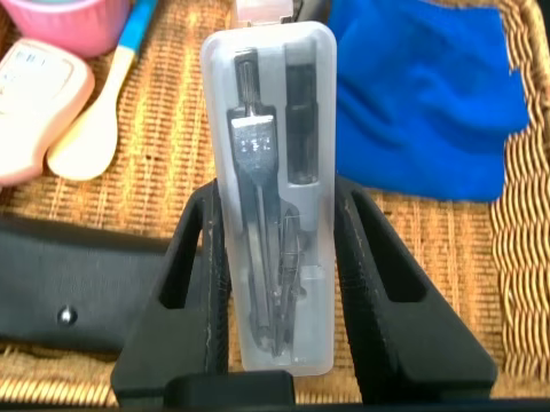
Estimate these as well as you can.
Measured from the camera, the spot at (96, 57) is 26.2 cm away.
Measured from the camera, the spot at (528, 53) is 29.0 cm away.
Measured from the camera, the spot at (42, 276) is 18.8 cm away.
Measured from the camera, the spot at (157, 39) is 27.9 cm away.
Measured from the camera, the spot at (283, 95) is 10.0 cm away.
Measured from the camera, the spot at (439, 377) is 6.4 cm away.
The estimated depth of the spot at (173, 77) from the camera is 27.5 cm.
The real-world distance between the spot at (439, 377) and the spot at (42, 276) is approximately 19.6 cm.
